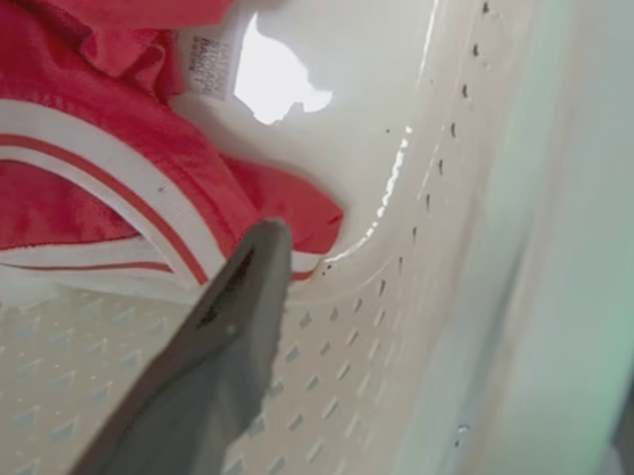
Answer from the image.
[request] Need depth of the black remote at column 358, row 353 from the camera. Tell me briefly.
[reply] I don't see the black remote anywhere in the frame.
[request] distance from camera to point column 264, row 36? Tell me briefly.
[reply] Looks like 22.7 cm.
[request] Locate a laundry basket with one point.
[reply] column 305, row 36
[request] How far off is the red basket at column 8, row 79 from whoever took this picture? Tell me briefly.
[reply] This image doesn't seem to have a red basket in it.
